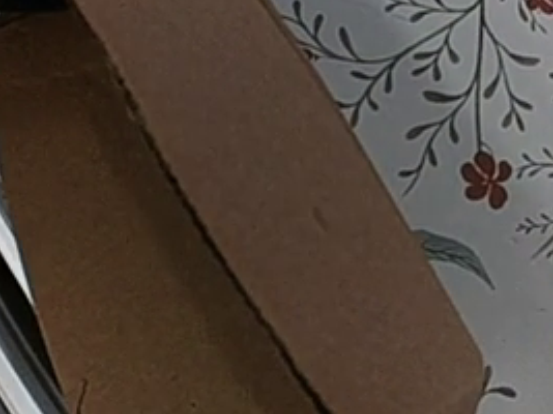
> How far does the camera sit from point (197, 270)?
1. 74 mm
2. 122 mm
2
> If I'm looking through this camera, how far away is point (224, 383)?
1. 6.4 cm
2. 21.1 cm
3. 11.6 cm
3
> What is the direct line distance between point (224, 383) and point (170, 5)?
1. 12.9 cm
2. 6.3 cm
2
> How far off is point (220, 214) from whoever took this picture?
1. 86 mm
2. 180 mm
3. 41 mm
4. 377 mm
1
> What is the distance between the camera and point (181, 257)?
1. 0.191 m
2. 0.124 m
2
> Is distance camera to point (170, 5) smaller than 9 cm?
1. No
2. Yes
1
